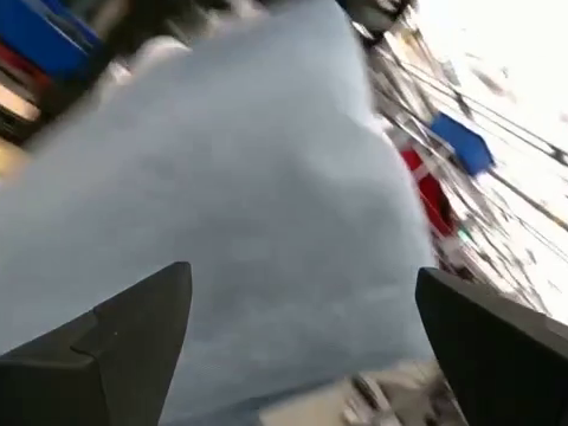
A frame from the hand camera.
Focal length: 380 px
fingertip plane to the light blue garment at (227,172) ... 100 millimeters
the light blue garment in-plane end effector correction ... 33 millimeters to the left, 7 millimeters up
